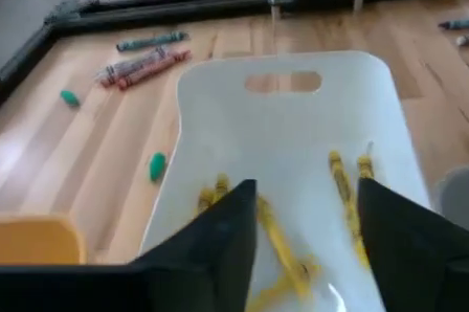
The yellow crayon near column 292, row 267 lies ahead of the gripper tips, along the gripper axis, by 0.073m.
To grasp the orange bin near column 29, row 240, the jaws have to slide left.
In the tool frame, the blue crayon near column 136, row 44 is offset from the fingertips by 0.195m to the left, 0.020m up and 0.351m forward.
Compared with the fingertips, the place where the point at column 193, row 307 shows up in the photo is lower.
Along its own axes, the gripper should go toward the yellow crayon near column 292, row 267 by 0.002m to the left and 0.092m down.
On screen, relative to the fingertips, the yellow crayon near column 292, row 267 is lower.
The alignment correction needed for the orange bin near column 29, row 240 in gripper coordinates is 0.136m to the left and 0.050m down.
